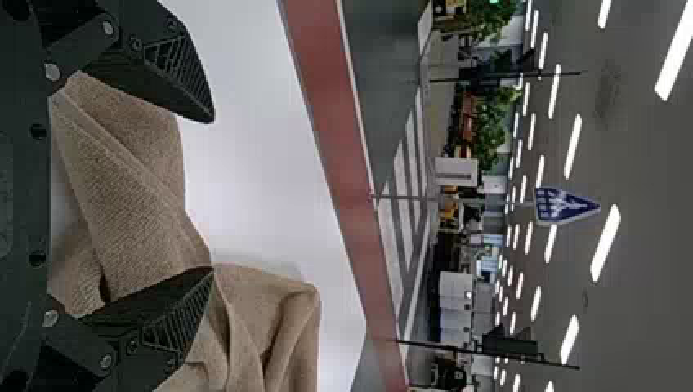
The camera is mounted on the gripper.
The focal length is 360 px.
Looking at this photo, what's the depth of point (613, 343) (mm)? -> Point (613, 343) sits about 4139 mm away.
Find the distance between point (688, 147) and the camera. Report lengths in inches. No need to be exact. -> Approximately 115 in.
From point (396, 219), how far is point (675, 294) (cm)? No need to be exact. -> Roughly 287 cm.
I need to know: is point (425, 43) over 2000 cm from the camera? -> nope
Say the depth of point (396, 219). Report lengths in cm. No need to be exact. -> That's 484 cm.
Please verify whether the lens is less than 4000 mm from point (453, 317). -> nope
